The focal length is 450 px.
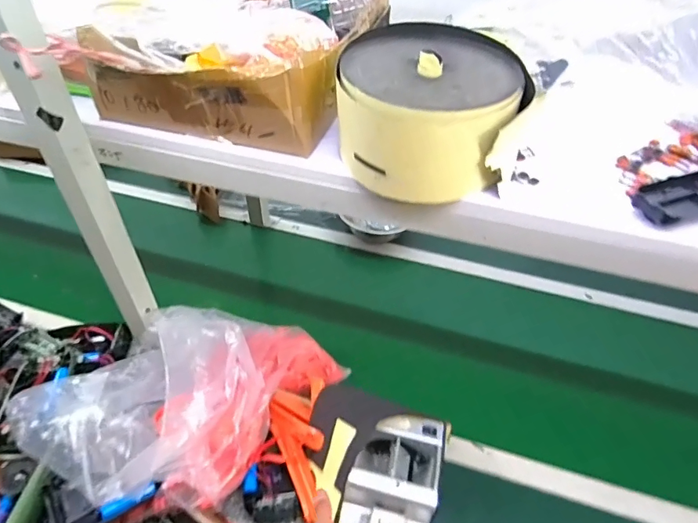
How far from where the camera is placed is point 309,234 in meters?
1.160

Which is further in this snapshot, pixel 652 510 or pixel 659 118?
pixel 652 510

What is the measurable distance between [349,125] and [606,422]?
1.118 metres

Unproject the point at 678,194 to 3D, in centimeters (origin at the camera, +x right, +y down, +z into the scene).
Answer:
(34.0, -7.1, 45.9)

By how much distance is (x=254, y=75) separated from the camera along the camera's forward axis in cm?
42.8

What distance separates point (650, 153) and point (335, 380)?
59.3cm

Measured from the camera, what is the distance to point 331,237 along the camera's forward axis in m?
1.153

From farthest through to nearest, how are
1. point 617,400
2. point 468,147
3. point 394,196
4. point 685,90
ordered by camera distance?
point 617,400
point 685,90
point 394,196
point 468,147

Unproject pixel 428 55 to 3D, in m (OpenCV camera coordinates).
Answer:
(0.079, -0.209, 0.436)

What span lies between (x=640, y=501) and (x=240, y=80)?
850 millimetres

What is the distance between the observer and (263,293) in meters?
1.104

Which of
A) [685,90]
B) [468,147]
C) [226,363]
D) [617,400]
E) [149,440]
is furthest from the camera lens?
[617,400]

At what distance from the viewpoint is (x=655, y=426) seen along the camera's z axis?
1.097 meters

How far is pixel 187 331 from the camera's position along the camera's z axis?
692 millimetres

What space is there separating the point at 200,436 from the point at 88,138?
0.440 m

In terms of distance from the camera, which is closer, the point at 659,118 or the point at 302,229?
the point at 659,118

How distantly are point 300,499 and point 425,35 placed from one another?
63.7 centimetres

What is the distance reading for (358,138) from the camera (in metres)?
0.441

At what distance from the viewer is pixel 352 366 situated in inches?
59.12

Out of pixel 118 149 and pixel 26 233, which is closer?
pixel 118 149

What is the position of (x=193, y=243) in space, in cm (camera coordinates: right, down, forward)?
(-42.2, -5.5, 121.8)

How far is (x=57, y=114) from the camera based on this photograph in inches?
19.78

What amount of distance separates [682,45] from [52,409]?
94.4 centimetres
